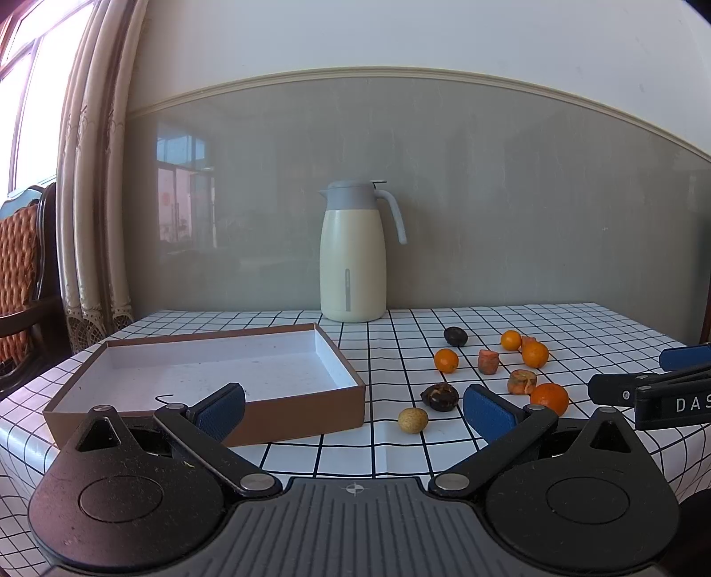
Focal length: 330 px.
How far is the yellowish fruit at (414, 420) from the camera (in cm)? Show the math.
Physical size ≈ 2.9 cm
Edge pixels: (397, 420), (428, 420)
Apparent size = 428 - 397 = 31 px
Depth = focal length · physical size / apparent size = 330 · 2.9 / 31 = 30.9 cm
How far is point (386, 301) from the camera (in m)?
0.744
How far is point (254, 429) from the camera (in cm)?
27.4
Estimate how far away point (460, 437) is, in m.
0.283
